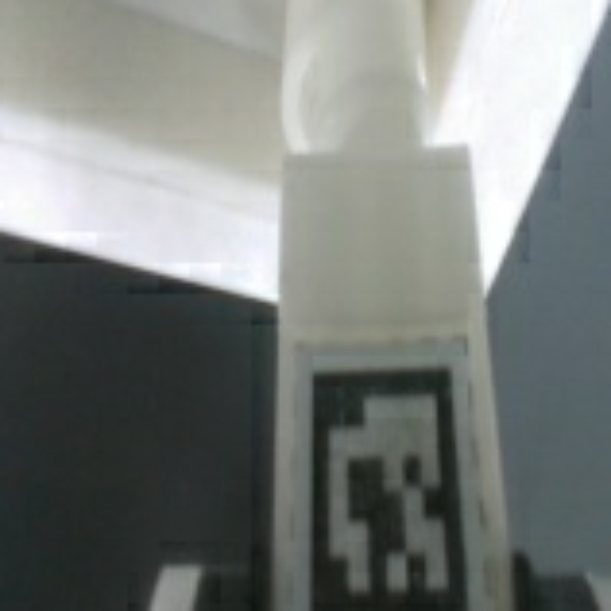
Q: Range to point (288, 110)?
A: 12.9 cm
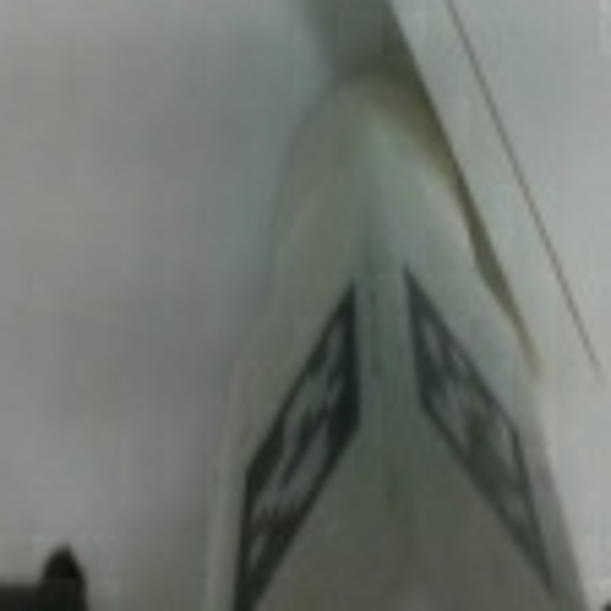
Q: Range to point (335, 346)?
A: 9.7 cm
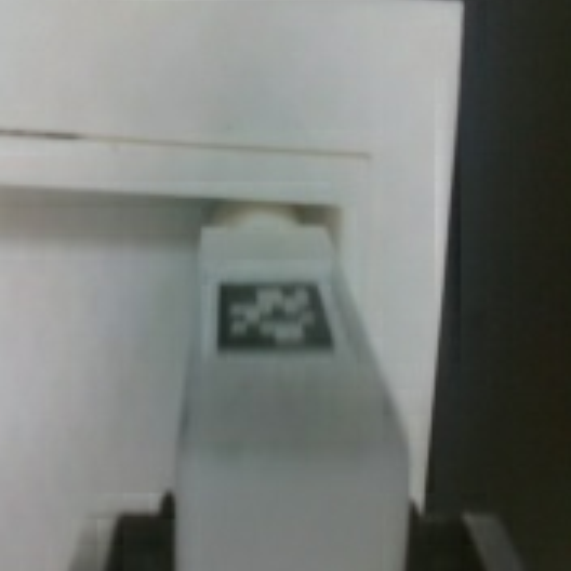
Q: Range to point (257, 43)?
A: 11.7 cm
